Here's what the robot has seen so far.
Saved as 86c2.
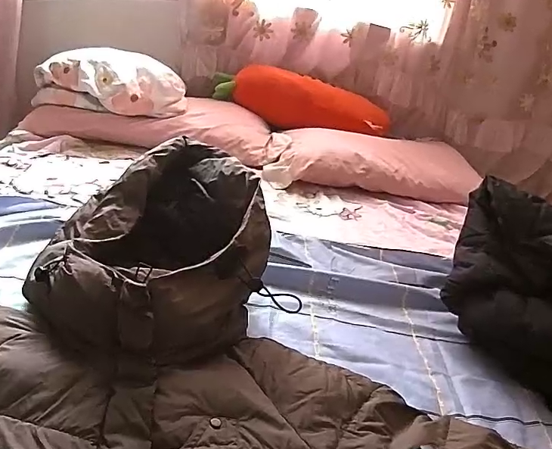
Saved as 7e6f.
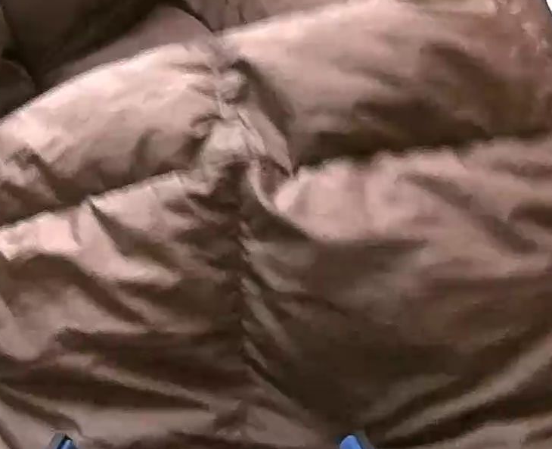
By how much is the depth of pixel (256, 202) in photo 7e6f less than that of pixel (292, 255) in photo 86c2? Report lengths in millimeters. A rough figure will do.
606 millimeters.
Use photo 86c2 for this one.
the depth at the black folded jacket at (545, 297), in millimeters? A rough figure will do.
Approx. 555 millimeters.
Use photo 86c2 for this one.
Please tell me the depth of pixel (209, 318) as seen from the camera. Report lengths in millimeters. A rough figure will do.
Approx. 440 millimeters.
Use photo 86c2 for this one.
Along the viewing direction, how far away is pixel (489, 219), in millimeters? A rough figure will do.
Approx. 633 millimeters.
